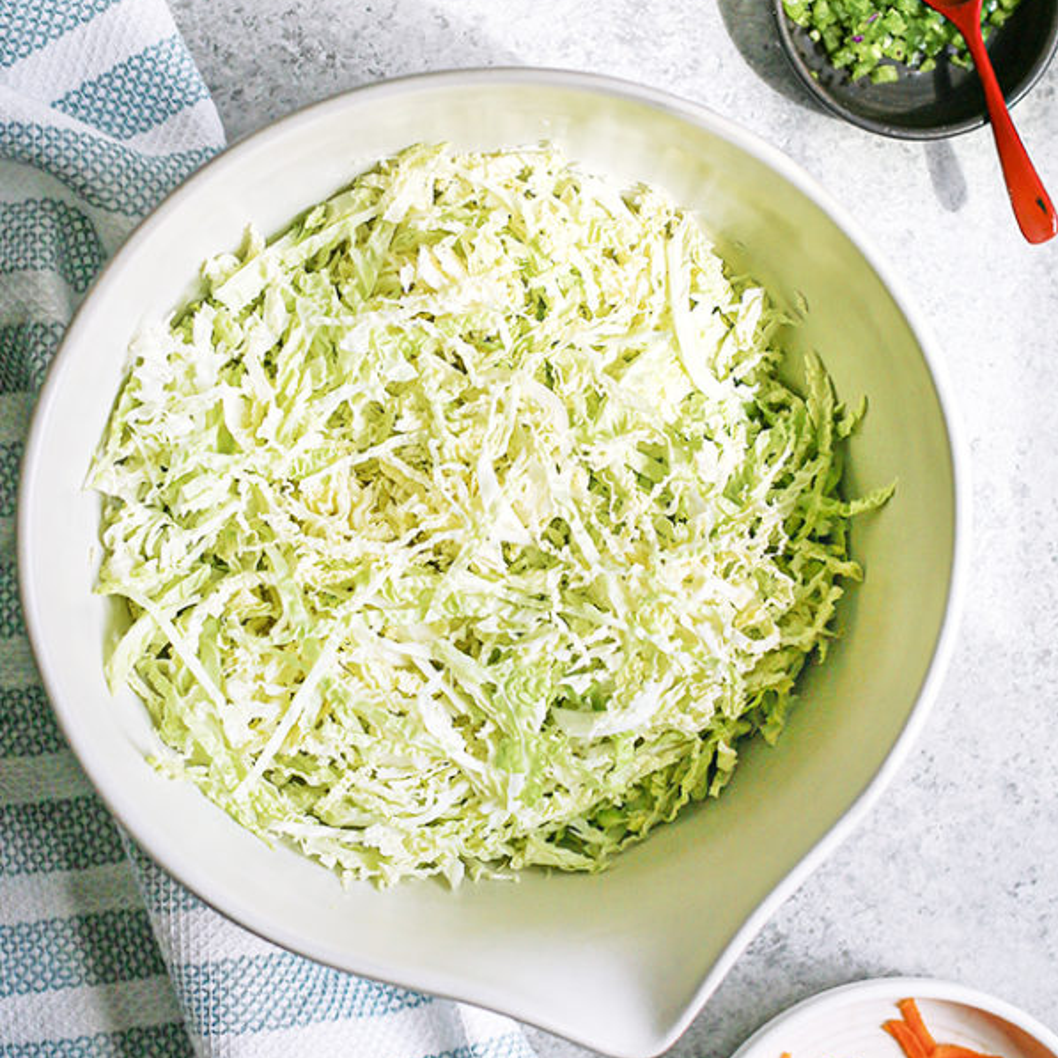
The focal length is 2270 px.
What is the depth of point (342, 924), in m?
0.646
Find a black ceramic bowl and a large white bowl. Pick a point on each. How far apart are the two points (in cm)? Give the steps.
Black ceramic bowl: pixel (1007, 46), depth: about 75.8 cm
Large white bowl: pixel (777, 793), depth: about 66.2 cm
Gap across the image: about 24.7 cm
Depth gap = 75.8 - 66.2 = 9.6 cm
Straight-line distance = sqrt(gap across the image^2 + depth gap^2) = sqrt(24.7^2 + 9.6^2) = 26.5 cm
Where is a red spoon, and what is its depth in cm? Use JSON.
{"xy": [964, 16], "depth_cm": 73.7}
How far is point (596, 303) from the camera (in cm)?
65.4
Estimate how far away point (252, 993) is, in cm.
70.5
